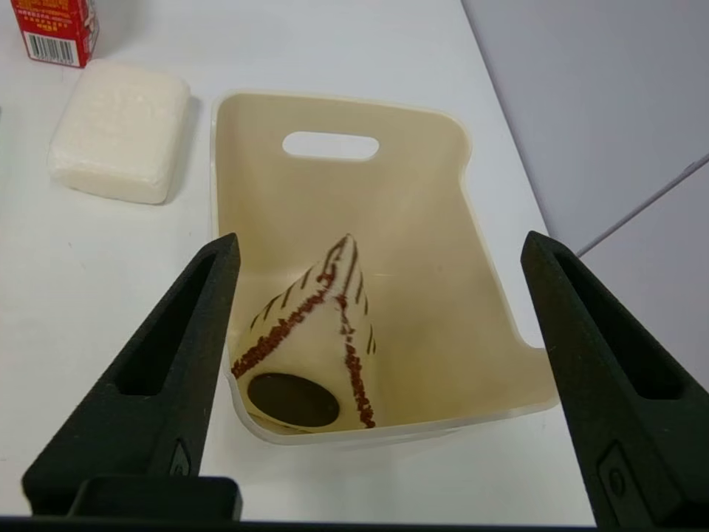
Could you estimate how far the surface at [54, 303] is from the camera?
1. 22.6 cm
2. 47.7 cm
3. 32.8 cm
1
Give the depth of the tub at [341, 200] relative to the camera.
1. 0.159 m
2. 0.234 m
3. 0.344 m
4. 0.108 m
2
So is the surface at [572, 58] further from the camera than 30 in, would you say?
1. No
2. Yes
1
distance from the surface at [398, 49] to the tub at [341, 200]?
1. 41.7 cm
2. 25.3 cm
2
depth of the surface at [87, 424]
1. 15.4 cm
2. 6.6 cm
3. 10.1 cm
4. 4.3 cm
2
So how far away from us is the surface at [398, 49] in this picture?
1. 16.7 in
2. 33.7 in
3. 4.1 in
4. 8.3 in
1
